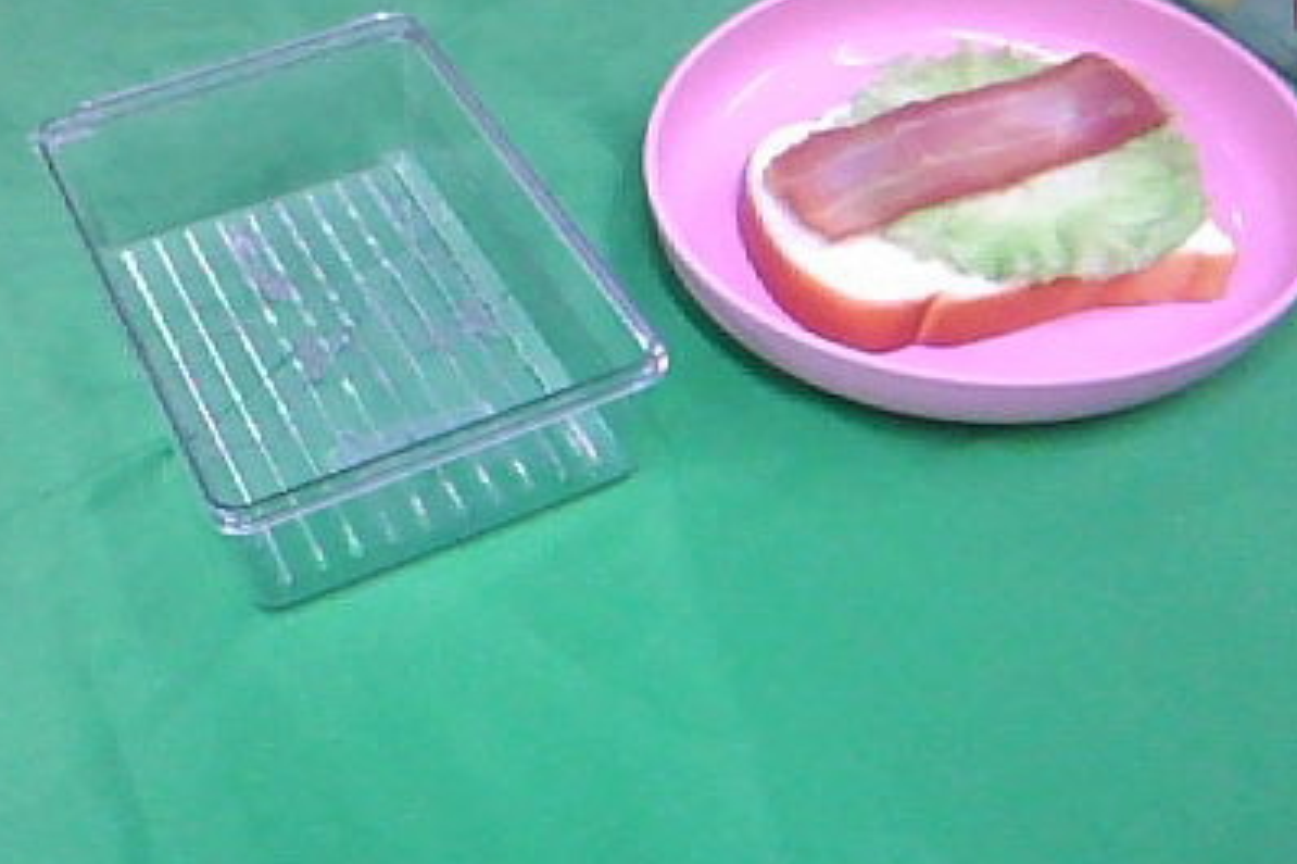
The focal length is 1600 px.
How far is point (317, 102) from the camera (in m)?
0.545
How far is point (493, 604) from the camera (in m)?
0.450
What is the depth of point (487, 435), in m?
0.427
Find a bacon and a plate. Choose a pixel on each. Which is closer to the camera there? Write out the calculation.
Bacon: pixel (956, 145), depth ≈ 51.1 cm
Plate: pixel (796, 53), depth ≈ 57.0 cm
Comparison: 51.1 < 57.0
Answer: bacon
